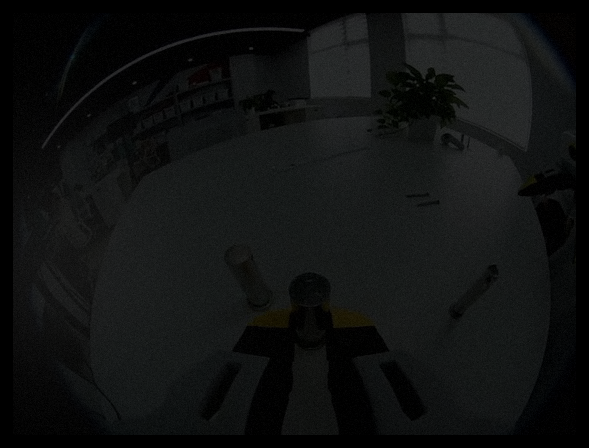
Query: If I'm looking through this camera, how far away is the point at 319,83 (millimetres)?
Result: roughly 3024 mm
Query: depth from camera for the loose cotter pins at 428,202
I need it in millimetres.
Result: roughly 259 mm
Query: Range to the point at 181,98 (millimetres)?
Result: roughly 2880 mm
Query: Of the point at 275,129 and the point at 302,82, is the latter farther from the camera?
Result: yes
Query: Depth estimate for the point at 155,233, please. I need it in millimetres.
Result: roughly 249 mm
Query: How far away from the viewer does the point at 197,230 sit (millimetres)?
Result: roughly 245 mm
